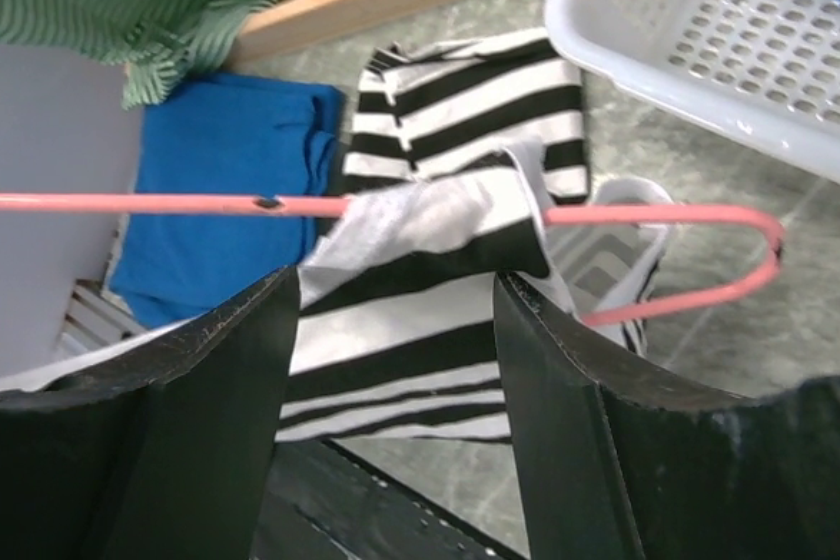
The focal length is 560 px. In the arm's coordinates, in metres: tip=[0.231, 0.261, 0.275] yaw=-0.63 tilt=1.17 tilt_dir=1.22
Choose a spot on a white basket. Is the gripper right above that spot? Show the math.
White basket: at (667, 2)
Spot straight below the gripper: (402, 284)
Offset right in the image ≈ 0.044 m
Offset up in the image ≈ 0.197 m
Image right, in the arm's axes = (cos(yaw), sin(yaw)) = (cos(-0.63), sin(-0.63)) = (0.808, -0.589)
Image up, in the arm's axes = (-sin(yaw), cos(yaw)) = (0.589, 0.808)
Move = offset right × image right + offset up × image up = 0.044 × (0.808, -0.589) + 0.197 × (0.589, 0.808) = (0.152, 0.133) m
Target = tip + move = (0.231, 0.261) + (0.152, 0.133) = (0.383, 0.394) m
Length of the move = √(0.152² + 0.133²) = 0.202 m
Lined up (within 0.02 m)? 0.202 ≥ 0.02, so no
